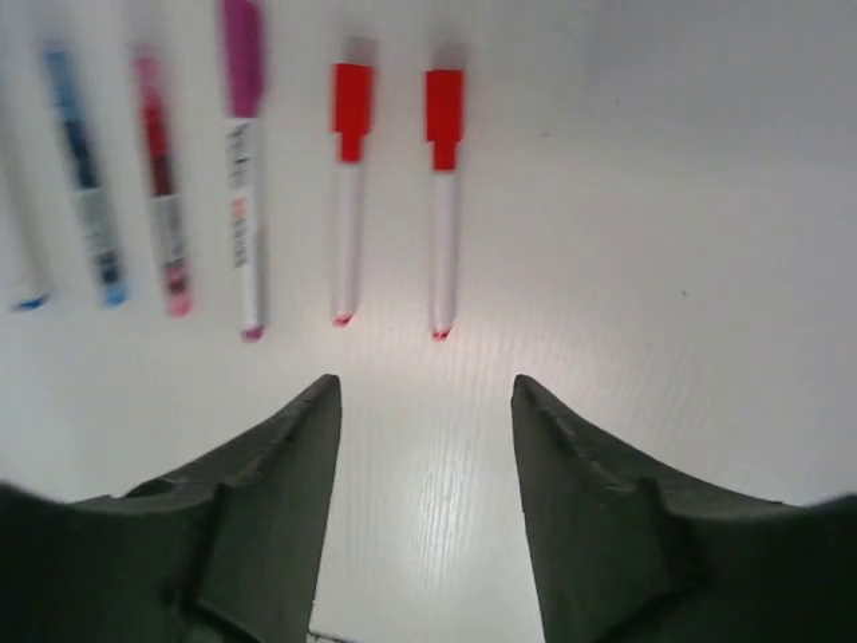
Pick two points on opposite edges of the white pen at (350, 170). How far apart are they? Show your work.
Actual size ≈ 10.6 cm
Edges: (347, 323), (353, 65)
Apparent size = √((353 - 347)² + (323 - 65)²) = 258 px
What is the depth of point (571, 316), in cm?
21.9
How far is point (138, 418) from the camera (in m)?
0.29
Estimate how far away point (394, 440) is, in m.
0.27
